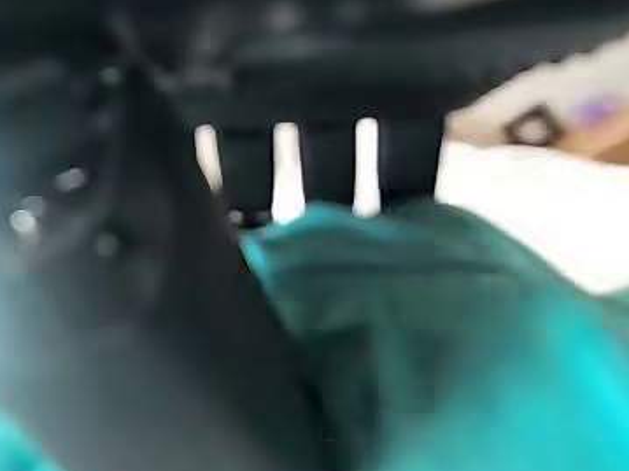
far object the point at (444,240) vs the point at (162,270):
the point at (444,240)
the point at (431,249) ↔ the point at (444,240) distance:
0.5 centimeters
farthest of the point at (205,114) and the point at (431,249):
the point at (431,249)
farther object (the point at (501,291) | the point at (419,216)):
the point at (419,216)
the point at (503,440) depth estimate:
8.4 centimeters
